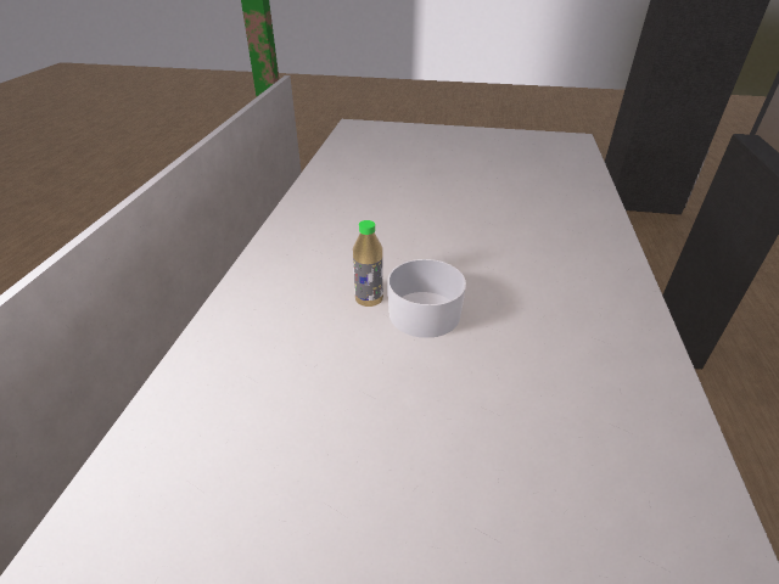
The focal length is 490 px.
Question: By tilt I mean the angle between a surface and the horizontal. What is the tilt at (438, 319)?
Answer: ~88 deg

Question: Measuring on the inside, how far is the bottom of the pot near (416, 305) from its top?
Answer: ~8 centimetres

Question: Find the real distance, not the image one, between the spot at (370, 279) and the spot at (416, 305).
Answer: ~12 centimetres

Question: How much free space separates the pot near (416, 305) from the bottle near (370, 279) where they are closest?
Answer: ~2 centimetres

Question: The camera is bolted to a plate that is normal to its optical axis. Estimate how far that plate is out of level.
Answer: ~52 deg

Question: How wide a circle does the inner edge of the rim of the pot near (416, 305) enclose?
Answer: ~14 centimetres

